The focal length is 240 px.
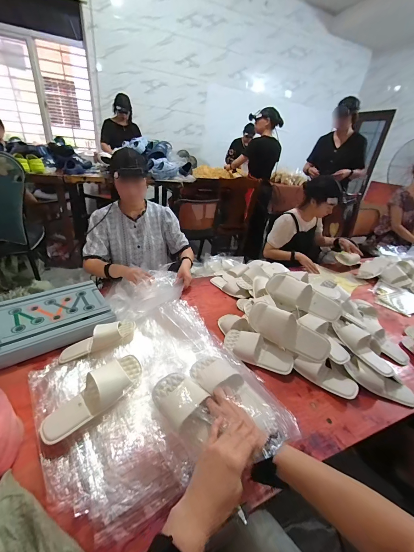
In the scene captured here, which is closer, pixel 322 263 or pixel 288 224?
pixel 288 224

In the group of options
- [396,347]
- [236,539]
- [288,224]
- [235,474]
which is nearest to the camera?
[235,474]

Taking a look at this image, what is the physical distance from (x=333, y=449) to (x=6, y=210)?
1.855 m

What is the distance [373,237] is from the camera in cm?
178.7

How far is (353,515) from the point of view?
33.6 cm

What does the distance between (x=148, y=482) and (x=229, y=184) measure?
1.973 metres

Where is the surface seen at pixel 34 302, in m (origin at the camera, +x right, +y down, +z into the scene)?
(-0.640, 0.097, 0.873)

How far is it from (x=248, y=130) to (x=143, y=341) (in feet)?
8.118

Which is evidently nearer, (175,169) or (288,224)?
(288,224)

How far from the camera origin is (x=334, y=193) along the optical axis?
1.220 m

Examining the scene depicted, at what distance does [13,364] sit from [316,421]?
87.6 centimetres

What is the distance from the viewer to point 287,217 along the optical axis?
1.364 m

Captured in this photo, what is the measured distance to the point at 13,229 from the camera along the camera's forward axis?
142.3 cm

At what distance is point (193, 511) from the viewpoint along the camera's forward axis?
303mm

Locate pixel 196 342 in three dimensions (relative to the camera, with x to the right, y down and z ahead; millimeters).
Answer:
(-32, 203, 724)

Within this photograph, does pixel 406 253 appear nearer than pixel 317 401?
No

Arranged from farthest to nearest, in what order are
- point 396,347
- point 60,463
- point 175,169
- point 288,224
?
point 175,169
point 288,224
point 396,347
point 60,463

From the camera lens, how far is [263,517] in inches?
19.07

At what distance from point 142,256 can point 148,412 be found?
2.644 ft

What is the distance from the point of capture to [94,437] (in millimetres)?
537

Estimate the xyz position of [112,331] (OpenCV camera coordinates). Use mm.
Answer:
(-290, 171, 727)

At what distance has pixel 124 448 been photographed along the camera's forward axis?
1.641 ft

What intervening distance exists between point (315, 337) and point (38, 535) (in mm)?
773
